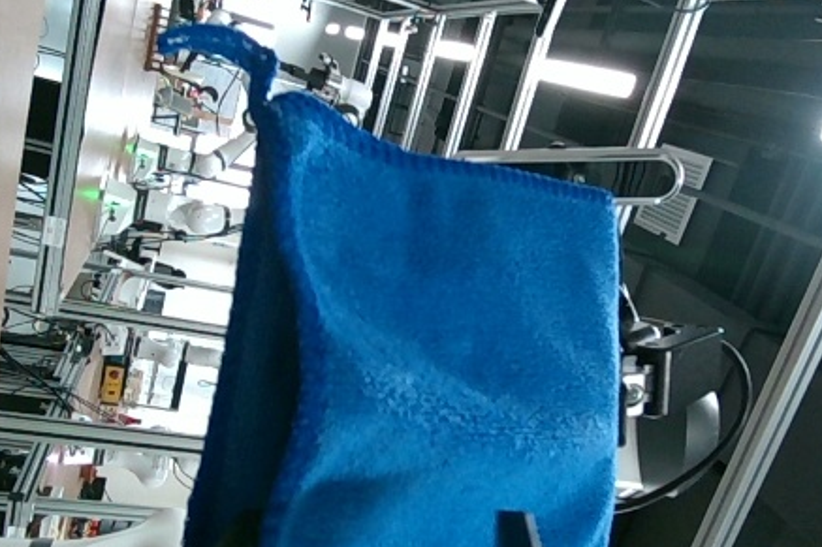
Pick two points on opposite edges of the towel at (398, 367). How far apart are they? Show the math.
Actual size: about 9.3 cm
Edges: (218, 376), (620, 358)
Apparent size = sqrt((620 - 218)^2 + (376 - 358)^2) = 402 px
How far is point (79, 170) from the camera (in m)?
1.875
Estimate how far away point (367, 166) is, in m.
0.160
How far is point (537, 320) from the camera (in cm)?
17.0
